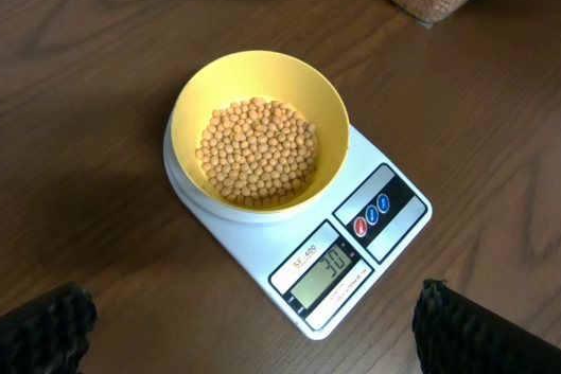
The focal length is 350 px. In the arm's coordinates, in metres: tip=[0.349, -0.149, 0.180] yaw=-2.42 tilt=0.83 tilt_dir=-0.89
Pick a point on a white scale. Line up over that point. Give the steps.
White scale: at (316, 252)
Spot straight below the gripper: (244, 314)
Offset right in the image ≈ 0.054 m
Offset up in the image ≈ 0.045 m
Image right, in the arm's axes = (cos(yaw), sin(yaw)) = (cos(-2.42), sin(-2.42)) = (-0.751, -0.661)
Image up, in the arm's axes = (-sin(yaw), cos(yaw)) = (0.661, -0.751)
Move = offset right × image right + offset up × image up = 0.054 × (-0.751, -0.661) + 0.045 × (0.661, -0.751) = (-0.011, -0.069) m
Target = tip + move = (0.349, -0.149) + (-0.011, -0.069) = (0.338, -0.218) m
Length of the move = √((-0.011)² + (-0.069)²) = 0.070 m
Lined up to begin with (within 0.02 m)? 0.070 ≥ 0.02, so no
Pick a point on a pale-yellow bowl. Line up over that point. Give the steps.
Pale-yellow bowl: at (250, 73)
Spot straight below the gripper: (244, 314)
Offset right in the image ≈ 0.000 m
Offset up in the image ≈ 0.170 m
Image right, in the arm's axes = (cos(yaw), sin(yaw)) = (cos(-2.42), sin(-2.42)) = (-0.751, -0.661)
Image up, in the arm's axes = (-sin(yaw), cos(yaw)) = (0.661, -0.751)
Move = offset right × image right + offset up × image up = 0.000 × (-0.751, -0.661) + 0.170 × (0.661, -0.751) = (0.112, -0.128) m
Target = tip + move = (0.349, -0.149) + (0.112, -0.128) = (0.461, -0.277) m
Length of the move = √(0.112² + (-0.128)²) = 0.170 m
Lined up to begin with (within 0.02 m)? 0.170 ≥ 0.02, so no
